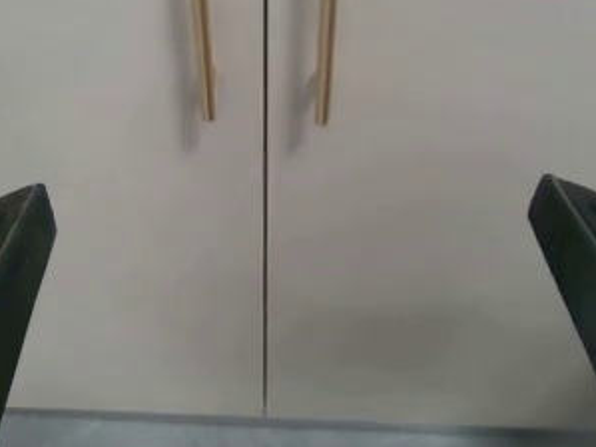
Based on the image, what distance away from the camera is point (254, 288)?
57.7cm

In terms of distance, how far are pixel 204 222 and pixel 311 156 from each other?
0.351 feet

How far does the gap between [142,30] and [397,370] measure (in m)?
0.420

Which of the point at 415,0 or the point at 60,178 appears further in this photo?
the point at 60,178

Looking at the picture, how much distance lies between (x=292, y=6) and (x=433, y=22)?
3.47 inches

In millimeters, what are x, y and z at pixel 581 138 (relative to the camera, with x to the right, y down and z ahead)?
(198, -60, 475)

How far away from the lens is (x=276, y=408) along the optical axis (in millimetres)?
708

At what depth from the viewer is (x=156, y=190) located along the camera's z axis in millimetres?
501

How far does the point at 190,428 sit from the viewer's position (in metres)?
0.831

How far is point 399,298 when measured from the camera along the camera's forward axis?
23.21 inches

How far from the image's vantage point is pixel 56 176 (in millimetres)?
492

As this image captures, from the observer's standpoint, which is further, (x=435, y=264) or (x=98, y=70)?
(x=435, y=264)

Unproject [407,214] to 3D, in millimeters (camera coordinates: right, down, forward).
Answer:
(85, -7, 520)

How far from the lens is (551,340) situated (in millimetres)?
633

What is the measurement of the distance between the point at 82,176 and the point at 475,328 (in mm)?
378

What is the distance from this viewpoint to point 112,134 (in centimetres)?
46.6

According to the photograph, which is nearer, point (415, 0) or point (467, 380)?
point (415, 0)
